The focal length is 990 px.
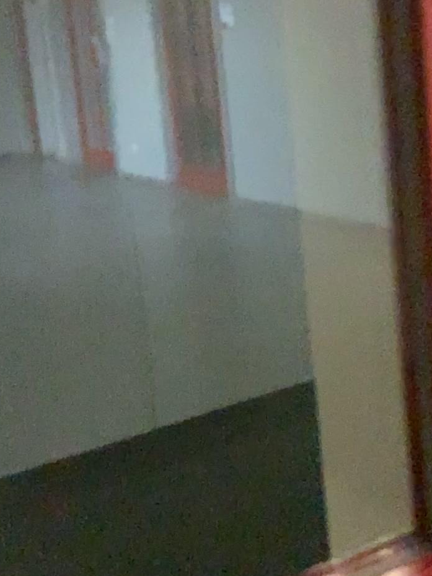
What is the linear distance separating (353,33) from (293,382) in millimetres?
2817

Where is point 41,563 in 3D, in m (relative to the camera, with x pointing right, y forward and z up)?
(-0.50, 3.02, -0.79)

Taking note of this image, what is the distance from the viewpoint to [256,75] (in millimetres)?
3680

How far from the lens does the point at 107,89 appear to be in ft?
11.2

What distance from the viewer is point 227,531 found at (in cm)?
316

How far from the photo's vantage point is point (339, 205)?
1.34 meters

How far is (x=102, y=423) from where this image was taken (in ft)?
12.1

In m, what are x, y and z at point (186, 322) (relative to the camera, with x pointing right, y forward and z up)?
(-0.11, 3.74, -0.12)

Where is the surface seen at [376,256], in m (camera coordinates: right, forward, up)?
(0.21, 1.30, 0.04)

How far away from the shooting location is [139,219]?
3569 millimetres

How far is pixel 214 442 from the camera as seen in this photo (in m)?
3.73

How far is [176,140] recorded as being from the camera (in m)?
3.57

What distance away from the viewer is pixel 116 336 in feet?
11.9
